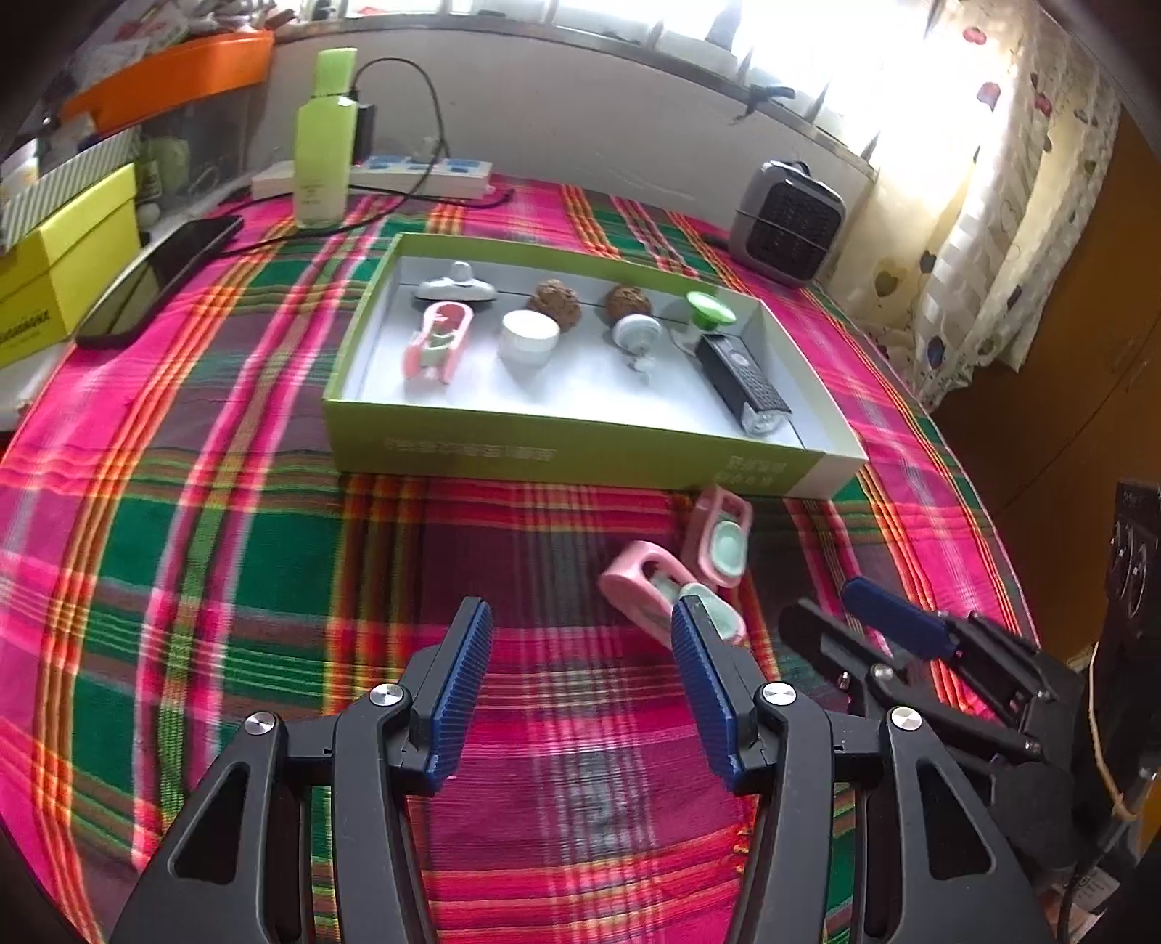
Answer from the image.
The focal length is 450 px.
Picture this frame reflected across its horizontal center line. On which side of the black flashlight, left or right, does the power strip land?

Left

If the power strip and the black flashlight swapped places, on which side of the power strip would the black flashlight then be in the image, right or left?

Left

If the camera faces along -z, as in OpenGL, which would have the larger z coordinate, the power strip or the white jar?

The white jar

Cutting away the image from the bottom up, is the power strip gone before the white jar?

No

If the two objects were actually the same size, which would look smaller in the image, the power strip or the black flashlight?

The power strip

